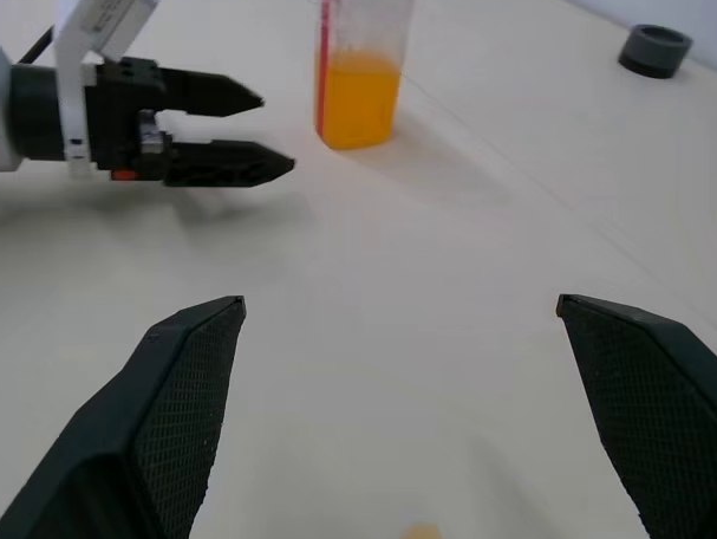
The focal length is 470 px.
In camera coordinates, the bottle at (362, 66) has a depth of 31.5 centimeters.
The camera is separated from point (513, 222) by 30.8 centimeters.
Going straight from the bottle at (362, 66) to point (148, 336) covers 28.4 centimeters.
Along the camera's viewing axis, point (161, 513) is 6.2 centimeters out.
